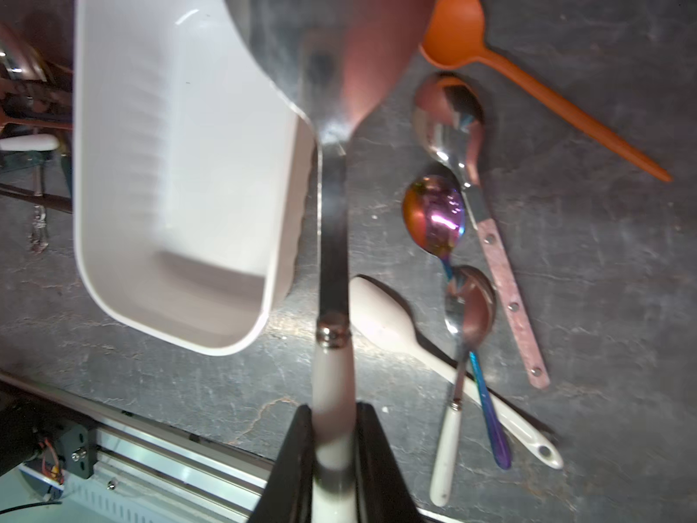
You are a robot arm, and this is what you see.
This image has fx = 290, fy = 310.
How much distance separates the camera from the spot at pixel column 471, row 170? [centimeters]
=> 20 centimeters.
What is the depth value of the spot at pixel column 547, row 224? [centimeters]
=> 20 centimeters.
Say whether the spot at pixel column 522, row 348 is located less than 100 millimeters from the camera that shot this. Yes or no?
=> No.
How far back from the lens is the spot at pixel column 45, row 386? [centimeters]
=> 34 centimeters.
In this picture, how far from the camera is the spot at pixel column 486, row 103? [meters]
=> 0.20 meters.
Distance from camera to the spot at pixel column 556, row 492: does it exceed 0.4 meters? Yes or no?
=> No.
